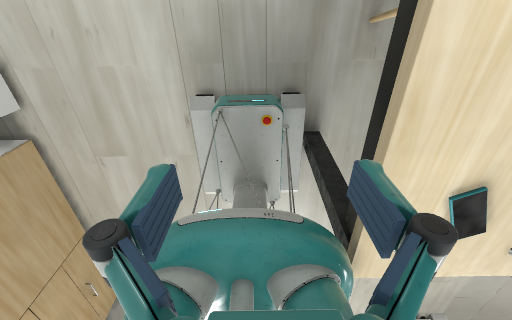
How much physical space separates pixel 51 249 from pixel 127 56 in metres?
1.155

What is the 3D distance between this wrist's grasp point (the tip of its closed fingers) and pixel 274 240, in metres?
0.373

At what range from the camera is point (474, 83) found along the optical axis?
37.7 cm

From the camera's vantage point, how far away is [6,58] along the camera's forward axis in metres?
1.062

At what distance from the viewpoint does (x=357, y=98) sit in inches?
45.76

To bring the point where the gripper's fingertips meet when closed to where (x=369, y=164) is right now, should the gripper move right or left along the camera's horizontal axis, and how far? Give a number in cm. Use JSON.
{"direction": "right", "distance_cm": 5.3}

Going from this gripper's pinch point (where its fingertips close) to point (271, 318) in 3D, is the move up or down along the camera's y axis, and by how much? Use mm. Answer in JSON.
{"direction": "down", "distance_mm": 26}

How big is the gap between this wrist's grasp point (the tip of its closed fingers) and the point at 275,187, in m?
1.054

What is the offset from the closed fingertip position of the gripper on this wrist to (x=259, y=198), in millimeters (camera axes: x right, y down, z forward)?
(11, 159, 917)

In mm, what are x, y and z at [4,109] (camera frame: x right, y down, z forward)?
(-1137, -228, 1079)

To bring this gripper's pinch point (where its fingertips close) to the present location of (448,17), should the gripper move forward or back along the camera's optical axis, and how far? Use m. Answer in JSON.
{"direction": "forward", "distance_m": 0.193}

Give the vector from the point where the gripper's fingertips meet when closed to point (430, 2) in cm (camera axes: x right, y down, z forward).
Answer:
(23.2, -22.5, 18.8)

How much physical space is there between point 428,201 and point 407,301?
545mm

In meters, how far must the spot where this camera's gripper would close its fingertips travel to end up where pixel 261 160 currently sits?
0.958

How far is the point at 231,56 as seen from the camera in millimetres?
1060

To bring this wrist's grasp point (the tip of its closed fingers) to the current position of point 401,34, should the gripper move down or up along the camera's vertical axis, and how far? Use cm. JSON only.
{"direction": "up", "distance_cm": 23.3}

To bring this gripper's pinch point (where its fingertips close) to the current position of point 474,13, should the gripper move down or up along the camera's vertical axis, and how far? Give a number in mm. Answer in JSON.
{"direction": "up", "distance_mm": 211}

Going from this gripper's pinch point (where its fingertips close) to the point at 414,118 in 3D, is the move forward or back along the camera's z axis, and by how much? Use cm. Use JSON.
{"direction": "forward", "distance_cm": 27.2}

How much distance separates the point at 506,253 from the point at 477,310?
2.502 metres

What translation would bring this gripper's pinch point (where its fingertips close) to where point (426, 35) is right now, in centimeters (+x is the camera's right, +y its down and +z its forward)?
(23.8, -18.8, 20.5)
